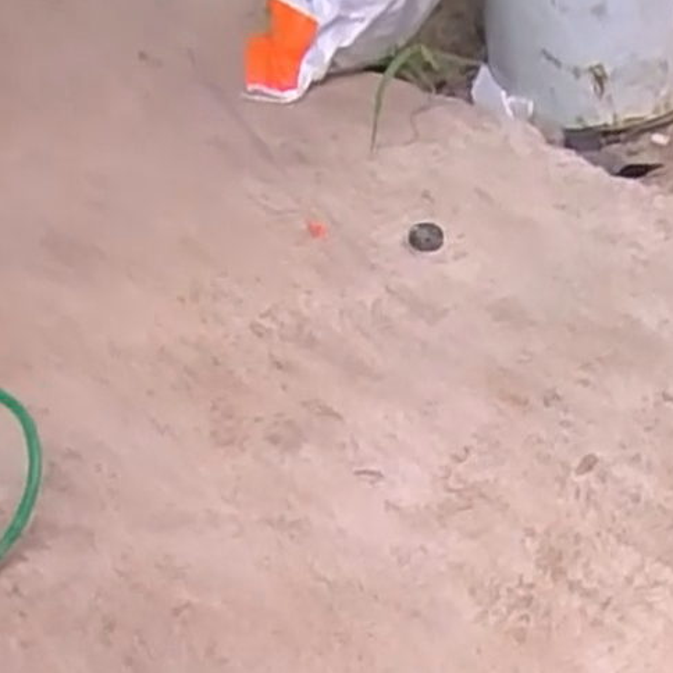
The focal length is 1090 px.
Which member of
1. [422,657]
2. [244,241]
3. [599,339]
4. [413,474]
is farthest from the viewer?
[244,241]

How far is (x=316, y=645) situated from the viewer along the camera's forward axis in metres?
0.71

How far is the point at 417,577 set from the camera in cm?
74.6

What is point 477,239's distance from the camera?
1014 mm

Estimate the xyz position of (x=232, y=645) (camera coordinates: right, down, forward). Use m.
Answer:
(-0.066, 0.199, 0.711)

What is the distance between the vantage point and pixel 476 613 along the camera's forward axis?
72.6 centimetres

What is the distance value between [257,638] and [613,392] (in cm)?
34.9

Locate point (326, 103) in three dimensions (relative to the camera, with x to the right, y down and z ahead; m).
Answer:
(-0.010, -0.259, 1.220)

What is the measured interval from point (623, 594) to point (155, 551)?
1.064 ft

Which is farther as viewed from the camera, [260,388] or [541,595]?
[260,388]

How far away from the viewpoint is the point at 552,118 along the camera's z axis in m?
1.32

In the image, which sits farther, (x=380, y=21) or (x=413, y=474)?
(x=380, y=21)

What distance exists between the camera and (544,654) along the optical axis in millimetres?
705

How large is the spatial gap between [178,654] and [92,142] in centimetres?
71.5

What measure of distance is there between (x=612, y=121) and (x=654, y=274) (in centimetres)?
38.9

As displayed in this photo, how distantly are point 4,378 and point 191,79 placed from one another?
52.3 centimetres

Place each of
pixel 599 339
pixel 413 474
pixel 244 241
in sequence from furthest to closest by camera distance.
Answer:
pixel 244 241, pixel 599 339, pixel 413 474

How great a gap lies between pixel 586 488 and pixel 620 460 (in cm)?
4.1

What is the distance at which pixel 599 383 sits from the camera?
875 millimetres

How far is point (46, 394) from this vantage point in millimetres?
872

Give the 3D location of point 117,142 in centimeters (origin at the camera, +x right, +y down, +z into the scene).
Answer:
(-24.0, -21.5, 123.4)

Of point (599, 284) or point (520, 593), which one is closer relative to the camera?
point (520, 593)

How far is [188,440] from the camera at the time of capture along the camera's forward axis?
84.6cm
